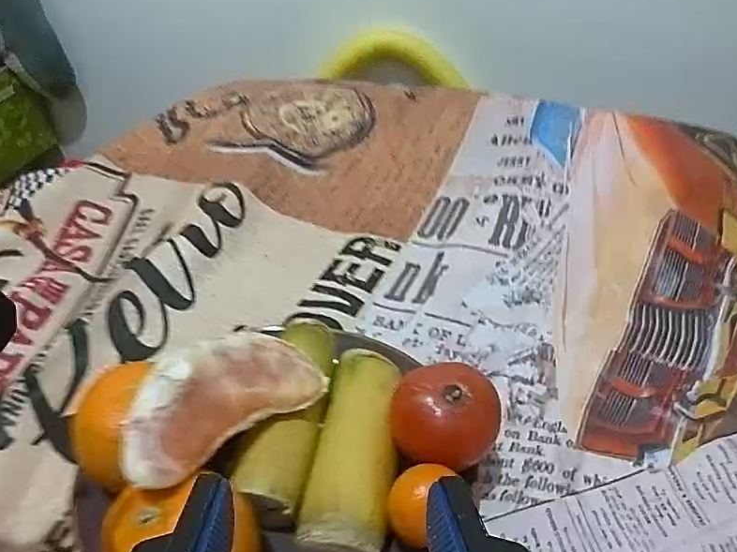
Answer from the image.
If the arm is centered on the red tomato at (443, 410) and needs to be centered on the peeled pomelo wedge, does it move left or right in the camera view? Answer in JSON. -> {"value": "left"}
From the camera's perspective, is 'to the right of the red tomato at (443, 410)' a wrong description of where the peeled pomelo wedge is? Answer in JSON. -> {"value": "yes"}
